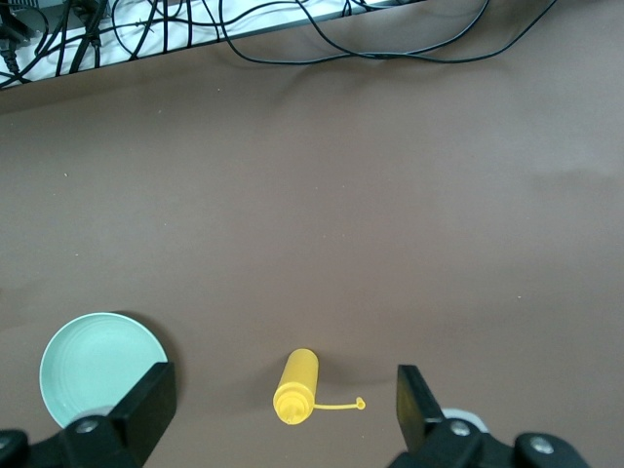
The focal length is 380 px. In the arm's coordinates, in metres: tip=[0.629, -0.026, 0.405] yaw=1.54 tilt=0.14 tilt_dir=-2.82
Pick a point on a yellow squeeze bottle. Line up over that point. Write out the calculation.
Yellow squeeze bottle: at (293, 399)
Where the gripper would land: (319, 280)
Offset right in the picture: about -0.026 m
Offset up in the picture: about -0.121 m
Picture right, in the arm's axes = (cos(yaw), sin(yaw)) = (cos(1.54), sin(1.54)) = (0.031, 1.000)
Picture up, in the arm's axes = (-sin(yaw), cos(yaw)) = (-1.000, 0.031)
Move = offset right * picture right + offset up * picture up = -0.026 * (0.031, 1.000) + (-0.121) * (-1.000, 0.031) = (0.120, -0.030) m
Target = tip + move = (0.629, -0.026) + (0.120, -0.030) = (0.749, -0.056) m
Distance to move = sqrt(0.120^2 + (-0.030)^2) = 0.124 m
Lined up before moving (within 0.02 m)? 0.124 >= 0.02, so no
